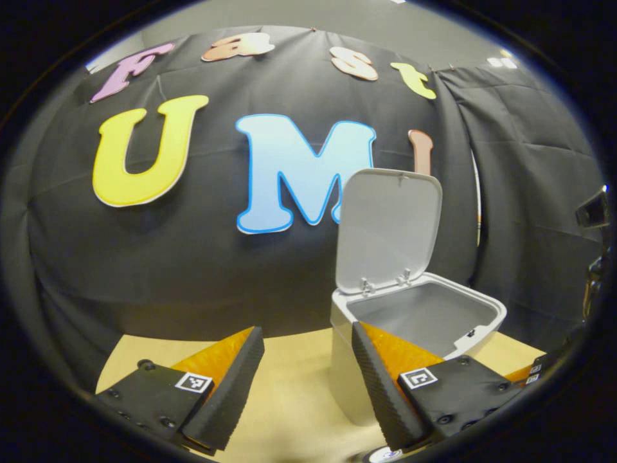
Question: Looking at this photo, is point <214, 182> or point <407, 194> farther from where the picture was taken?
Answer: point <214, 182>

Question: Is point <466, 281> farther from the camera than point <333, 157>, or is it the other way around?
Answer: point <466, 281>

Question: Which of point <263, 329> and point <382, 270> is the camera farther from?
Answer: point <263, 329>

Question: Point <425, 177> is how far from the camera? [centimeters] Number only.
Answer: 26.5

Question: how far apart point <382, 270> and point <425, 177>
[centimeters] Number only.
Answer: 17.9

